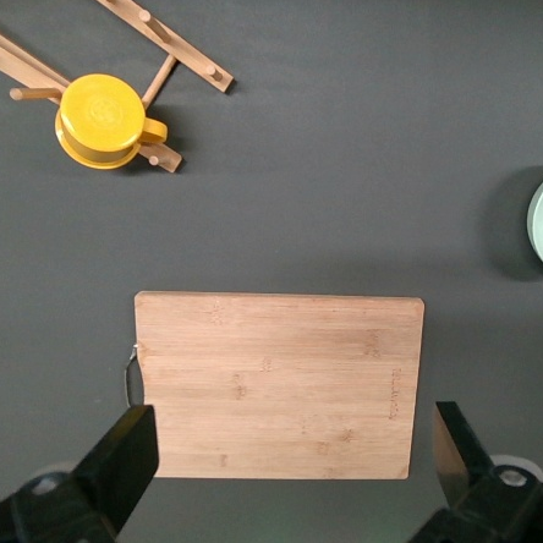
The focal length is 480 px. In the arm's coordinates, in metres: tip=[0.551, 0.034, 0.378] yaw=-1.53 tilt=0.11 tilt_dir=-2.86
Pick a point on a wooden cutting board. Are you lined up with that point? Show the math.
Wooden cutting board: pixel (267, 384)
Spot straight below the gripper: (308, 243)
Offset right in the picture ~ -0.053 m
Offset up in the picture ~ -0.170 m
Picture right, in the arm's axes = (cos(yaw), sin(yaw)) = (cos(-1.53), sin(-1.53)) = (0.041, -0.999)
Picture up, in the arm's axes = (-sin(yaw), cos(yaw)) = (0.999, 0.041)
Move = offset right * picture right + offset up * picture up = -0.053 * (0.041, -0.999) + (-0.170) * (0.999, 0.041) = (-0.172, 0.046) m
Target = tip + move = (0.551, 0.034) + (-0.172, 0.046) = (0.379, 0.080) m
Distance to move = sqrt((-0.172)**2 + 0.046**2) = 0.178 m
Lined up (within 0.02 m)? 0.178 >= 0.02, so no
